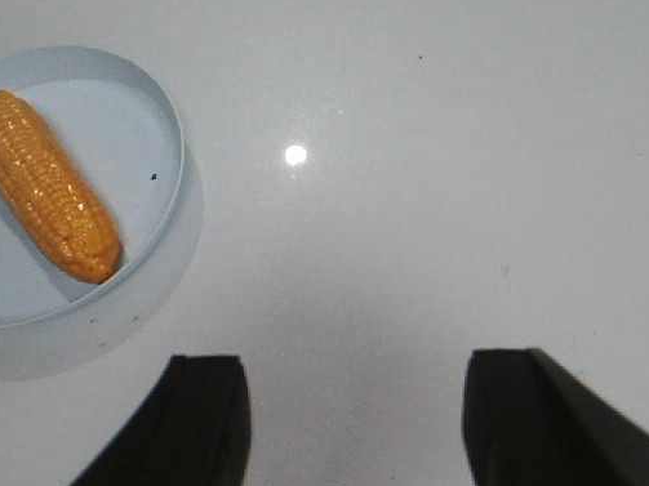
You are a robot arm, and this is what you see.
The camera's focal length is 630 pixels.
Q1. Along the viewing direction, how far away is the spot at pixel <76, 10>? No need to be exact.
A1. 446 mm

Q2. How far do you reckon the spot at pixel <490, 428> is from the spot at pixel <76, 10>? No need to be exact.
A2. 445 mm

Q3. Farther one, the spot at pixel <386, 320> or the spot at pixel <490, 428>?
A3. The spot at pixel <386, 320>

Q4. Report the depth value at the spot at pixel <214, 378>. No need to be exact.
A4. 102 mm

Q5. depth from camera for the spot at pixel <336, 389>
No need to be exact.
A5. 325 mm

